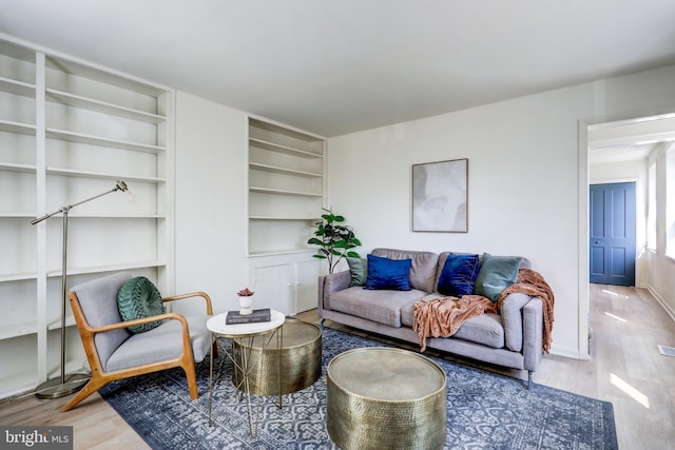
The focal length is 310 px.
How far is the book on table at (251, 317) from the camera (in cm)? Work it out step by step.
Edge pixels: (225, 318), (271, 315)
Physical span ≈ 29.7 cm
Apparent span = √((271 − 225)² + (318 − 315)²) = 46 px
Depth = focal length × physical span / apparent span = 310 × 29.7 / 46 = 200.2 cm
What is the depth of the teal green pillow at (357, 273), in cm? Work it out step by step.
Edge pixels: (356, 257), (356, 286)
Physical span ≈ 32.3 cm
Apparent span = 286 − 257 = 29 px
Depth = focal length × physical span / apparent span = 310 × 32.3 / 29 = 345.3 cm
